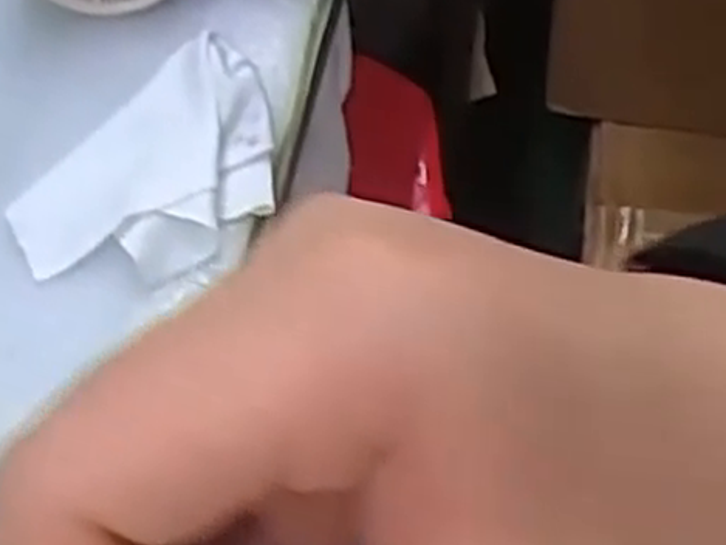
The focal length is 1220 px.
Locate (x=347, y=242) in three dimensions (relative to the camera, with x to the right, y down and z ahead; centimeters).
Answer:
(-0.2, -0.3, 13.7)

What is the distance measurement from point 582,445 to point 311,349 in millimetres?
35

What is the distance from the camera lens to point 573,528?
0.467ft

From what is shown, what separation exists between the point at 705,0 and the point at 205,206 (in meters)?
0.48

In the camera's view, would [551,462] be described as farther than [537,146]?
No

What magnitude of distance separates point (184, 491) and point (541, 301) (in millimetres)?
45

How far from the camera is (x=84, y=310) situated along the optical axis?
34.6 cm

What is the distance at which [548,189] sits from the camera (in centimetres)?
88.7

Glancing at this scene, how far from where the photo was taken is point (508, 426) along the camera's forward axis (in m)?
0.14

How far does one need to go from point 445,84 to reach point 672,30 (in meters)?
0.16

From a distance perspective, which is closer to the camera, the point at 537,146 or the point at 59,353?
the point at 59,353

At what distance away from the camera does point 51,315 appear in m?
0.35

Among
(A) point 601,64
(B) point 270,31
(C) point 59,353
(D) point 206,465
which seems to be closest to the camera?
(D) point 206,465

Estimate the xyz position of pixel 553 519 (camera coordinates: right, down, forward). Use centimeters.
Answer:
(2.2, 2.8, 14.1)

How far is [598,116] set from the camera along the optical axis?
33.62 inches

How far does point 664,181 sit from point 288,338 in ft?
2.49

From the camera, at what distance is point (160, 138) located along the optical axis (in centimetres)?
37.3

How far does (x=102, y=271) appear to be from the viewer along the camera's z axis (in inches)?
13.89

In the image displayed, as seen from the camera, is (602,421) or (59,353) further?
(59,353)

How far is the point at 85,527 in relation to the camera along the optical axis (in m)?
0.13

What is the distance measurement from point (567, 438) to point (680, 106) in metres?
0.73

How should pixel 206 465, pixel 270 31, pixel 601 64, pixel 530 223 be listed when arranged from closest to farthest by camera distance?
pixel 206 465 < pixel 270 31 < pixel 601 64 < pixel 530 223

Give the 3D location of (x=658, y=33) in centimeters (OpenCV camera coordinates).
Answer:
(18.9, -15.3, 76.8)
